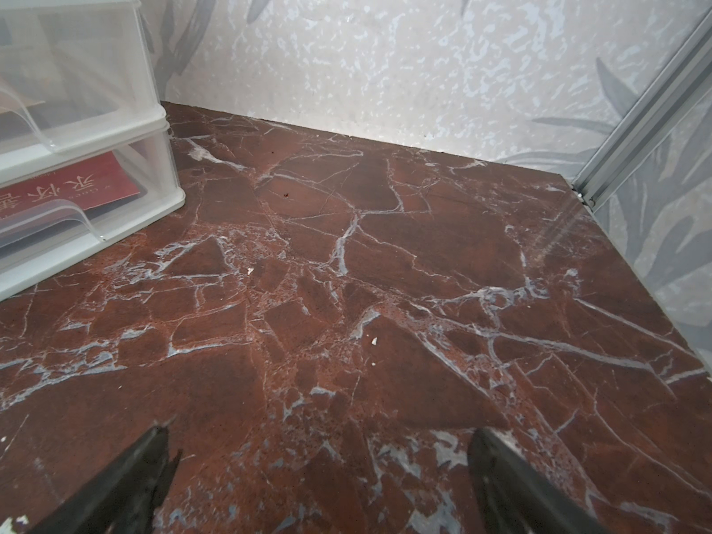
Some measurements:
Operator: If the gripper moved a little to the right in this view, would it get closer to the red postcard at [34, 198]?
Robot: no
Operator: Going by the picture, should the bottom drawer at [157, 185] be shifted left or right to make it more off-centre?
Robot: left
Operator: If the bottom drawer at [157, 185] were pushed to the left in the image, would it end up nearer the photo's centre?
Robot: no
